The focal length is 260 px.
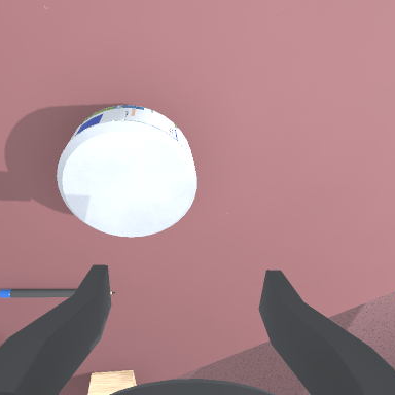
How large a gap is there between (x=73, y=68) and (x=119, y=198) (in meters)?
0.078

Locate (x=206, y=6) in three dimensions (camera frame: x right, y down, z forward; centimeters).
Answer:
(0.4, -10.0, 13.8)

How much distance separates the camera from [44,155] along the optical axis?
6.76 inches

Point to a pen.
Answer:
(37,293)

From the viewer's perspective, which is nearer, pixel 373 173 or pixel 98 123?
pixel 98 123

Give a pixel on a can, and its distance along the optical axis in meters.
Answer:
[127, 172], 0.149 meters

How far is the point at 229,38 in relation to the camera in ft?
0.486

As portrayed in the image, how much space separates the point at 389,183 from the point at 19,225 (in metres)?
0.305

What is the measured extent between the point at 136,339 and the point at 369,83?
13.94 inches

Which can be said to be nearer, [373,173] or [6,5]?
[6,5]

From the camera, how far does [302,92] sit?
0.172 metres

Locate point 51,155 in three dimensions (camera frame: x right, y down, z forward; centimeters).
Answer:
(-10.1, -2.9, 17.2)

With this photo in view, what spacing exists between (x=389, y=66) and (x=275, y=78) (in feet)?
0.230

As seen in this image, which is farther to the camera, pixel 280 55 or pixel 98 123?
pixel 280 55

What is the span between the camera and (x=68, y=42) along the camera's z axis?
0.449 feet

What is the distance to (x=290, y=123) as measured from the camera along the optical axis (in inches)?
7.26

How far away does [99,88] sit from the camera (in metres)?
0.152

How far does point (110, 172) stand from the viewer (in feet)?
0.484

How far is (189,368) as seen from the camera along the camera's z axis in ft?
1.321
